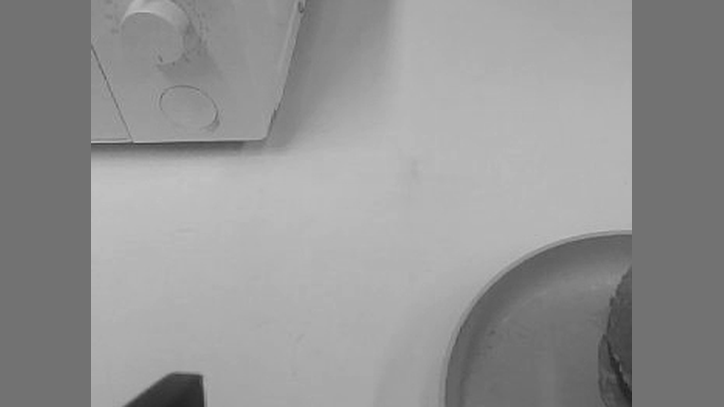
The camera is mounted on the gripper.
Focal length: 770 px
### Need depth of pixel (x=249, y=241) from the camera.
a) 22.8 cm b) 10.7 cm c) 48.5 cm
c) 48.5 cm

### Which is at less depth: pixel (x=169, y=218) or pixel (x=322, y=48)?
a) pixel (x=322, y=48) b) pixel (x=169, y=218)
b) pixel (x=169, y=218)

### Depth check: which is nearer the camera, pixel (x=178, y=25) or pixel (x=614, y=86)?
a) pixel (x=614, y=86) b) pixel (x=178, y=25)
b) pixel (x=178, y=25)

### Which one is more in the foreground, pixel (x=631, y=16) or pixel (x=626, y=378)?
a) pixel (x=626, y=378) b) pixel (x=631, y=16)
a) pixel (x=626, y=378)

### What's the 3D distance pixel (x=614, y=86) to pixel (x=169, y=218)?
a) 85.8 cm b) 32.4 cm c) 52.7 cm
b) 32.4 cm

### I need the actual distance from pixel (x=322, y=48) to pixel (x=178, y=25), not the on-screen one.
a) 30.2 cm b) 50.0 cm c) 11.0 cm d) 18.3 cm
d) 18.3 cm

